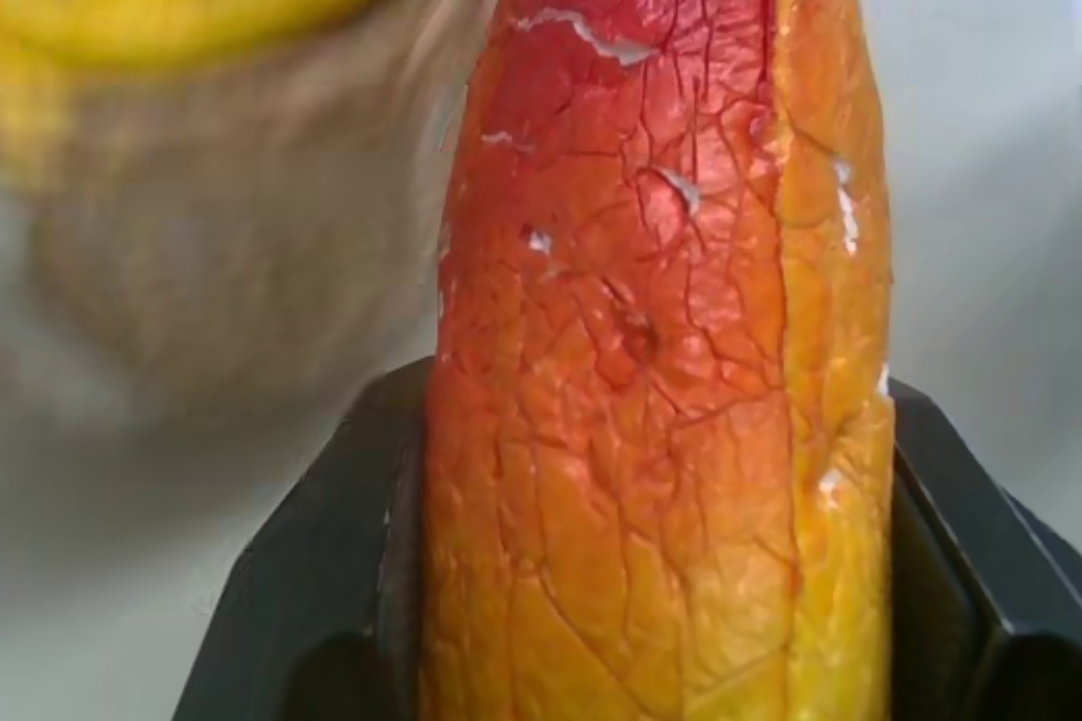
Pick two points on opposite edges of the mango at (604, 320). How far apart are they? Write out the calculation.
True size ≈ 3.6 cm
Edges: (439, 318), (887, 325)
Size in the image = √((887 - 439)² + (325 - 318)²) = 448 px
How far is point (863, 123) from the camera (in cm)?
7.0
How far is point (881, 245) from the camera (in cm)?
6.8
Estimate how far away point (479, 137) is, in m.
0.070
